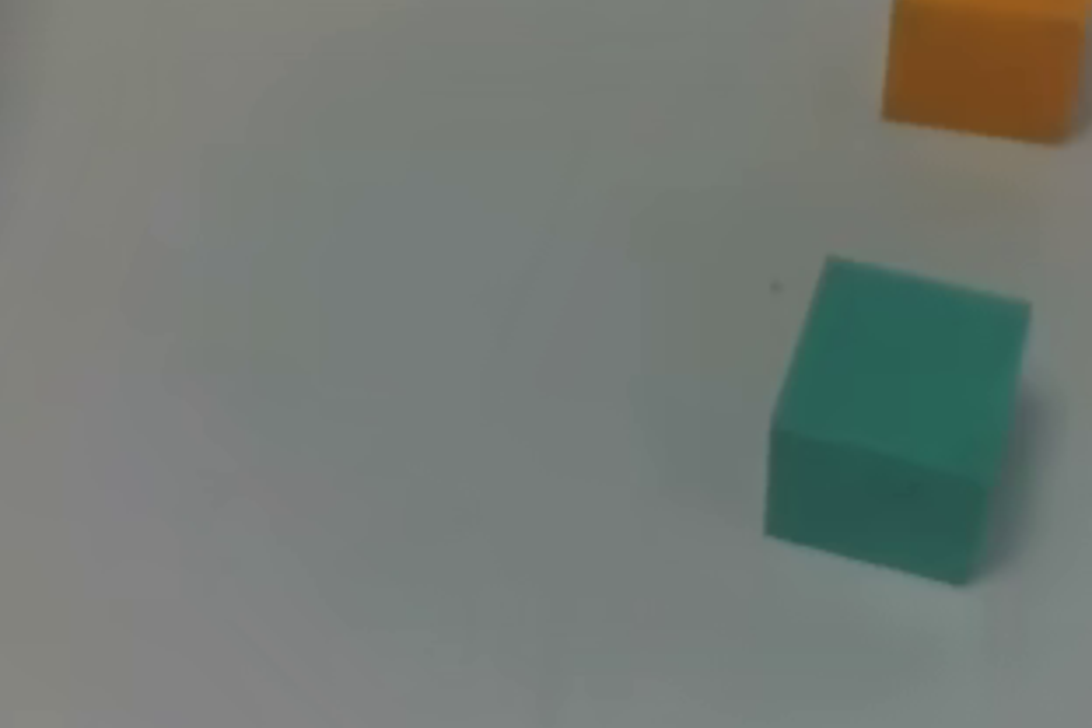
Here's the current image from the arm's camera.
(1) Jaw opening for the teal cube at (890, 432)? (in mm)
Solution: 40
(2) Camera-to-teal cube at (890, 432) range? (in mm)
Solution: 376
